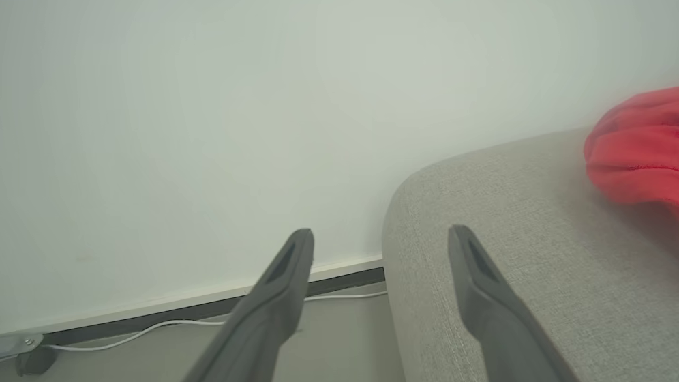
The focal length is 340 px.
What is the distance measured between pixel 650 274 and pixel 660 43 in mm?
509

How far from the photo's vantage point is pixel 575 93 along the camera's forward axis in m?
0.511

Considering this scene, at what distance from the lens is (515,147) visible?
0.390m

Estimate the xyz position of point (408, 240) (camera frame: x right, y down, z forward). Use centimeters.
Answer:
(7.0, 5.1, 33.9)

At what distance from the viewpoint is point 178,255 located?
66.5 cm

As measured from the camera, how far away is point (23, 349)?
70.4 centimetres

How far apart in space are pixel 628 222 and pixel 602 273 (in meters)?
0.057

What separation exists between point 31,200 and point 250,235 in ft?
1.144

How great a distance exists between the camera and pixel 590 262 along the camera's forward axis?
0.702 ft

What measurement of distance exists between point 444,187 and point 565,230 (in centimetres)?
13.6

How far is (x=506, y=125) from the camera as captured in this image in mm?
541

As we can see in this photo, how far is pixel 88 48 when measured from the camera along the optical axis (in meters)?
0.454

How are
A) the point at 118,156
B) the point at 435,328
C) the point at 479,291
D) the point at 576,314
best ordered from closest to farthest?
the point at 479,291 → the point at 576,314 → the point at 435,328 → the point at 118,156

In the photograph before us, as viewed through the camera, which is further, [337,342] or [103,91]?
[337,342]

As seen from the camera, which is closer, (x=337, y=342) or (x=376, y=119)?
(x=376, y=119)

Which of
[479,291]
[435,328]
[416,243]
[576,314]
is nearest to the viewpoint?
[479,291]

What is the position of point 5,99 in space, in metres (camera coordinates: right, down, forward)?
(-0.463, -0.127, 0.486)

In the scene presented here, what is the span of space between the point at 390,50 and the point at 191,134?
32.2 centimetres

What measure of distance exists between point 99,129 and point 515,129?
2.142ft

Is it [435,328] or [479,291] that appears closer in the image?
[479,291]

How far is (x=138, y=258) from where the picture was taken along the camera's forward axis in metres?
0.662

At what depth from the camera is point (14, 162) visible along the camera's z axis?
53.9 centimetres

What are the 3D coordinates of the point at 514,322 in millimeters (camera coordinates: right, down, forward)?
(37, 28, 69)
